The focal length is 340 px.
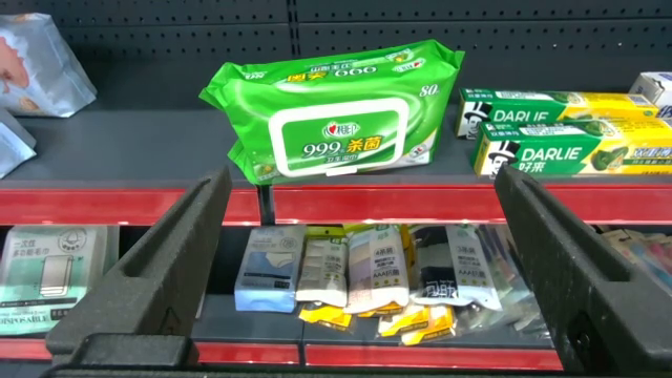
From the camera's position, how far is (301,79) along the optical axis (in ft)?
0.95

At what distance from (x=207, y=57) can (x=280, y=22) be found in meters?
0.13

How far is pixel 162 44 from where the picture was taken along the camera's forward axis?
0.55 m

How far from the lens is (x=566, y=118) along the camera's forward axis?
14.11 inches

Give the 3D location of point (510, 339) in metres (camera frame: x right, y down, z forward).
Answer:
(0.339, 0.289, 0.657)

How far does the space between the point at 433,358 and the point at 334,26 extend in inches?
24.36

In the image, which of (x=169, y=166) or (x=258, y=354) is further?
(x=258, y=354)

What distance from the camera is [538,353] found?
25.76 inches

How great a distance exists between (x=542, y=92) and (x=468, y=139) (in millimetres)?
92

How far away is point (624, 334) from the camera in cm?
6.7

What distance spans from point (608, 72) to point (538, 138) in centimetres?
34.4

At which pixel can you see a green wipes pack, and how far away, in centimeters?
[336, 106], 29.0 centimeters

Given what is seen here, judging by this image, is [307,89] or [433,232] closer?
[307,89]

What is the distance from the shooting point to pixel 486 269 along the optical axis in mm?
655

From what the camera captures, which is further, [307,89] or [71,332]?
[307,89]

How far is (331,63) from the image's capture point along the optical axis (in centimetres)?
31.4

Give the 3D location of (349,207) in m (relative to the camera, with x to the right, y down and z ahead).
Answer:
(0.017, 0.020, 0.370)

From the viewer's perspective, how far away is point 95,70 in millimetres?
528
